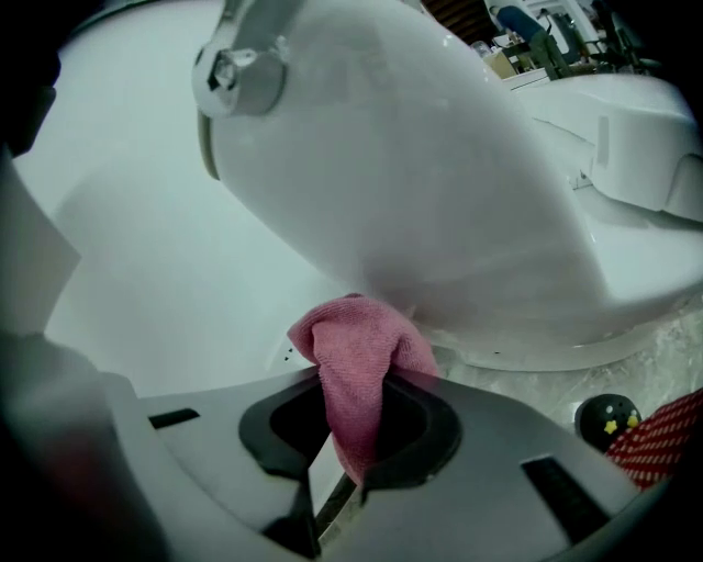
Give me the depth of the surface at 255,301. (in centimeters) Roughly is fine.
The surface at 255,301 sits about 25 centimeters away.
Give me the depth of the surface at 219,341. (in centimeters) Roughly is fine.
The surface at 219,341 sits about 20 centimeters away.
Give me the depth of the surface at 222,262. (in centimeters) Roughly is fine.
The surface at 222,262 sits about 22 centimeters away.
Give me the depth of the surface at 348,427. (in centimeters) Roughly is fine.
The surface at 348,427 sits about 8 centimeters away.
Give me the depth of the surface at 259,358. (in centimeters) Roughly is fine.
The surface at 259,358 sits about 24 centimeters away.
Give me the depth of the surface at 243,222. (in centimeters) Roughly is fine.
The surface at 243,222 sits about 24 centimeters away.
